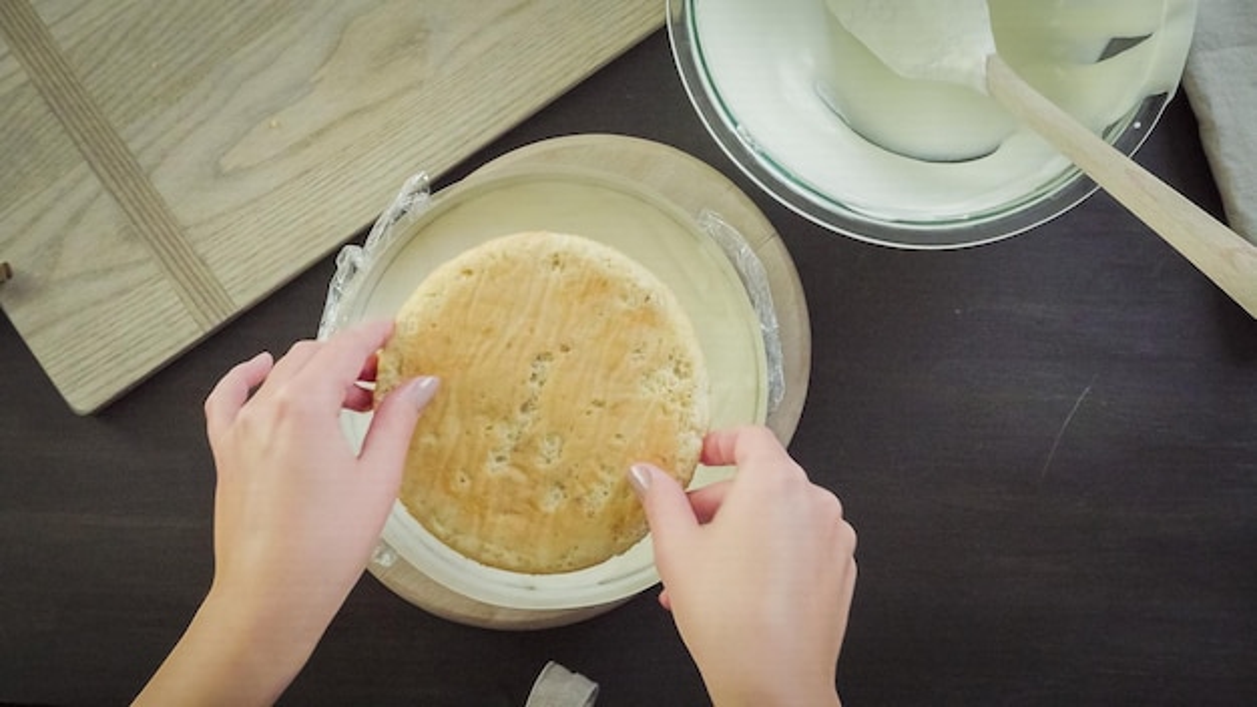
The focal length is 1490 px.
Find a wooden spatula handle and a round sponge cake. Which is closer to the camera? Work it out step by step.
Wooden spatula handle: at (1135, 187), depth ≈ 71.2 cm
Round sponge cake: at (545, 400), depth ≈ 83.5 cm
Comparison: 71.2 < 83.5
Closer: wooden spatula handle
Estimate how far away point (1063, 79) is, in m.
0.856
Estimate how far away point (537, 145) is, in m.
0.954
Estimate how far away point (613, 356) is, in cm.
83.8
